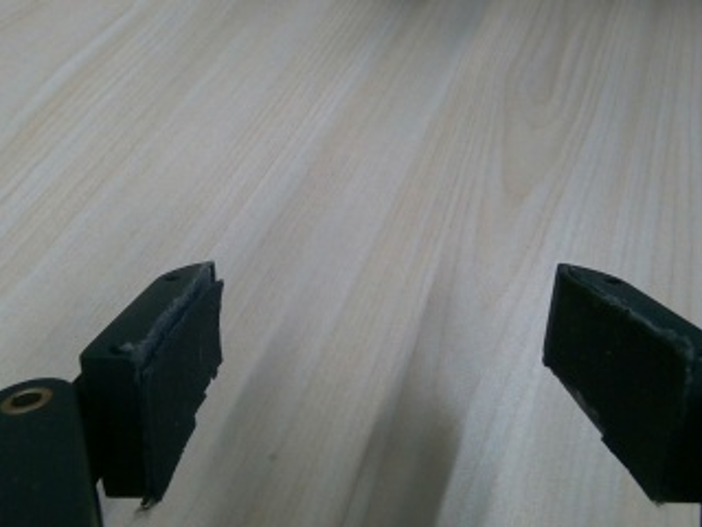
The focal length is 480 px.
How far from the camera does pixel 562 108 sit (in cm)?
18.7

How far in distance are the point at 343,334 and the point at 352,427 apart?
2.4cm

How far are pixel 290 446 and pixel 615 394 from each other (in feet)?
0.237

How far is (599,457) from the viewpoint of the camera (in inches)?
4.93

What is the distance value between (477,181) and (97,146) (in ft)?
0.407

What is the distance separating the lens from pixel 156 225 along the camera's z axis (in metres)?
0.137

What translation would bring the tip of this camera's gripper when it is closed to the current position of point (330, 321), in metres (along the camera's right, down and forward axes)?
(-0.014, 0.010, 0.019)

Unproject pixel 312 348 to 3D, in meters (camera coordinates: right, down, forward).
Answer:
(-0.010, 0.023, 0.128)

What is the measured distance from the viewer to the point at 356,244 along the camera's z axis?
144mm

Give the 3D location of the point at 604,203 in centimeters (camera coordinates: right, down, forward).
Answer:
(8.8, -2.1, 16.7)

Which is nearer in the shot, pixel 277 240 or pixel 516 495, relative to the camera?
pixel 516 495

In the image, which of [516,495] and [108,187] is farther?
[108,187]

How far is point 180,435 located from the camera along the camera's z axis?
7.3 cm

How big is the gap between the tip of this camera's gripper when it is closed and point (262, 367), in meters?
0.039

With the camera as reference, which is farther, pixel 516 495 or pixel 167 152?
pixel 167 152

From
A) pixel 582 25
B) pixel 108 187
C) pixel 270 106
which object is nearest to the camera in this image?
pixel 108 187

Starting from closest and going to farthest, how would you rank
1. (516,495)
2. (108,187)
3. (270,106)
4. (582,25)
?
(516,495)
(108,187)
(270,106)
(582,25)

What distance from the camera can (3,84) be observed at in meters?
0.153

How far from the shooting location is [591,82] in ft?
0.648

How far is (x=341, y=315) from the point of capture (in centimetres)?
13.3

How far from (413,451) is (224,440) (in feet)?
0.153

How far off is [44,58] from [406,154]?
0.129 meters

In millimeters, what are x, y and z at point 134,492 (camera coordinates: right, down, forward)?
(-30, 32, 65)

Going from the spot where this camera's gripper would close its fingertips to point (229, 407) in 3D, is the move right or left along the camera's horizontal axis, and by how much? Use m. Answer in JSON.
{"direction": "left", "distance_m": 0.038}

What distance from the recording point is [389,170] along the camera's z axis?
160 millimetres

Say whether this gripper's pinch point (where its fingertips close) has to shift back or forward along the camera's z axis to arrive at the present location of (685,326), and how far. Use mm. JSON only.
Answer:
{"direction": "back", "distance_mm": 41}

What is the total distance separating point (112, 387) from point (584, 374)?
3.10 inches
